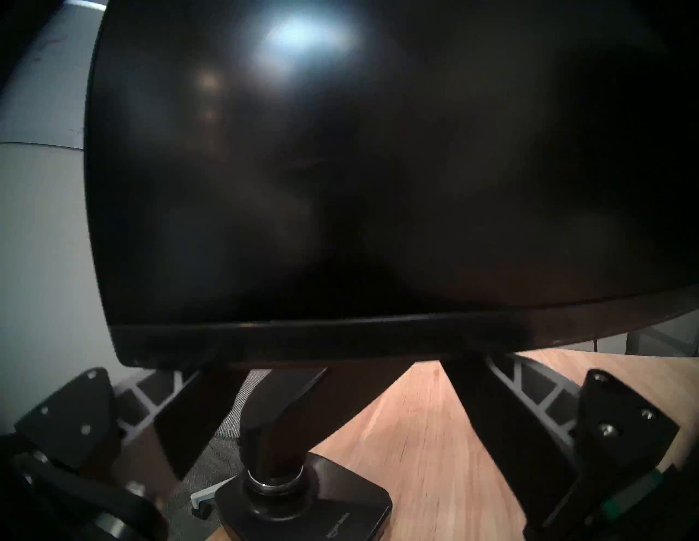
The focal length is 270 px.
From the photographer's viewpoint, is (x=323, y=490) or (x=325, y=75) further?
(x=323, y=490)

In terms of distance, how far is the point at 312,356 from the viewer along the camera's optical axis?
0.06 m

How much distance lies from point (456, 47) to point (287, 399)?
0.528 feet

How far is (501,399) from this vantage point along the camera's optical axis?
68 millimetres

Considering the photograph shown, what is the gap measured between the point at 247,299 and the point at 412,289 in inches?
1.50

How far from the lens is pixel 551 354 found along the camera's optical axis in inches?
19.47

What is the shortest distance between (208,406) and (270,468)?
103mm

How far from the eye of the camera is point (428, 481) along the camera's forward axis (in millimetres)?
205

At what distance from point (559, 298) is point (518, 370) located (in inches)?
0.95

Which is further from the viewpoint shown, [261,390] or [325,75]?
[261,390]

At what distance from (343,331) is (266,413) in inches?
4.47

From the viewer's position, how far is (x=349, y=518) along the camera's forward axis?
0.484ft

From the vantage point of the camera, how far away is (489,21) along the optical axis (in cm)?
4.3

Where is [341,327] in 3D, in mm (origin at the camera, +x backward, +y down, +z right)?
(-62, 14, -1)

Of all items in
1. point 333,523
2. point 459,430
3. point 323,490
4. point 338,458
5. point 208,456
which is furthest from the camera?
point 208,456

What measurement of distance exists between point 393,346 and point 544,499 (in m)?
0.05

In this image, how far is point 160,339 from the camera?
0.06 meters

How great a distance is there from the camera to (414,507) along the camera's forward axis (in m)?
0.18

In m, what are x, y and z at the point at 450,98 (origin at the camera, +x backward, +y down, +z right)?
(-0.047, -0.033, 0.020)

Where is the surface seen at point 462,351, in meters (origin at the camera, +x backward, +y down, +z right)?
(-0.065, 0.021, 0.029)

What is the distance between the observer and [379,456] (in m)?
0.23

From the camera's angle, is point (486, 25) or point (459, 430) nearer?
point (486, 25)

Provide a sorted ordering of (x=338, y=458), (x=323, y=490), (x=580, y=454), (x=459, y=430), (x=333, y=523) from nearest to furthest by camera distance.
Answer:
(x=580, y=454)
(x=333, y=523)
(x=323, y=490)
(x=338, y=458)
(x=459, y=430)
